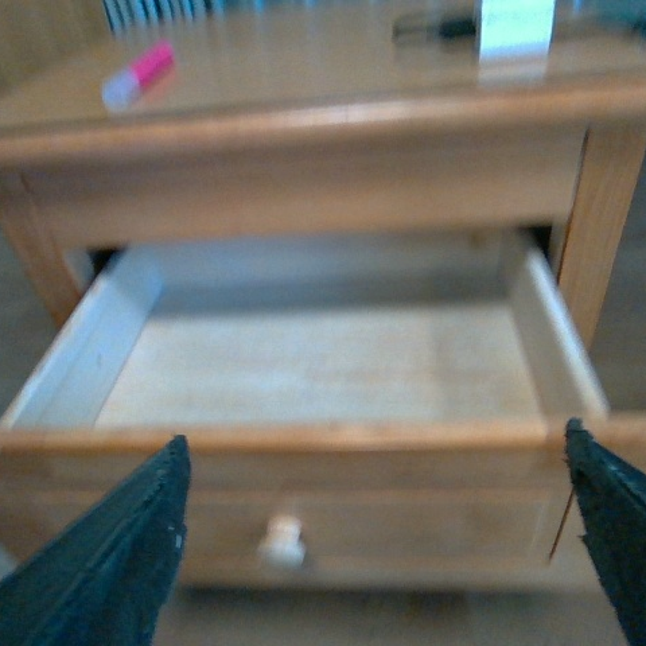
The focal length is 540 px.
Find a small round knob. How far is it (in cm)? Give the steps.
Pixel: (284, 540)
Edges: (281, 514), (281, 565)
Size in pixels = 565 - 514 = 51 px
Actual size: about 2.7 cm
Distance from the camera = focal length * actual size / size in pixels = 540 * 2.7 / 51 = 28.6 cm
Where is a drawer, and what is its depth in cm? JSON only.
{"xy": [434, 520], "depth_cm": 27.5}
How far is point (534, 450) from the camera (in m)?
0.238
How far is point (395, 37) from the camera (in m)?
0.478
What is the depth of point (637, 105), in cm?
31.3
